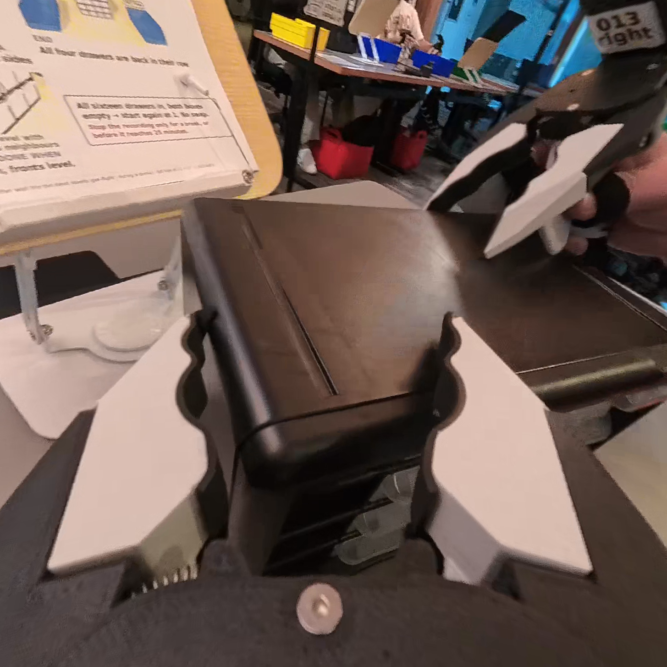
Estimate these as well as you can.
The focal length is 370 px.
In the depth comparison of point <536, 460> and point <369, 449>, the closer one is point <536, 460>.
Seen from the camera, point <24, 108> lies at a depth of 23.0 cm.
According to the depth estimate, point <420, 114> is 356.4 cm from the camera.
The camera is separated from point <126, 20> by 28.6 cm.
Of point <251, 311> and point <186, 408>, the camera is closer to point <186, 408>.
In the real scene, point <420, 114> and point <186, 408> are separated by 410.8 cm, point to point.
